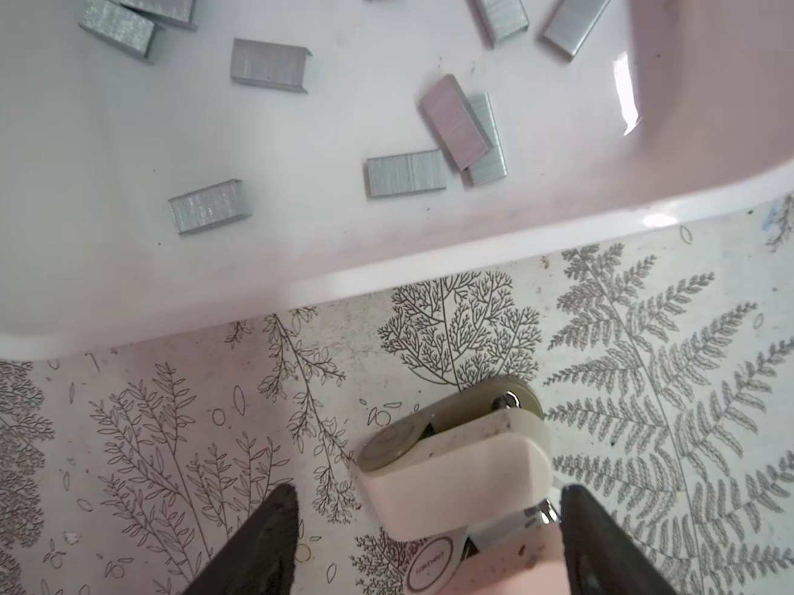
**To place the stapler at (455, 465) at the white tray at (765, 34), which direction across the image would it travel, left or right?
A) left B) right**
B) right

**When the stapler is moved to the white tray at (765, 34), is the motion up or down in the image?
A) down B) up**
B) up

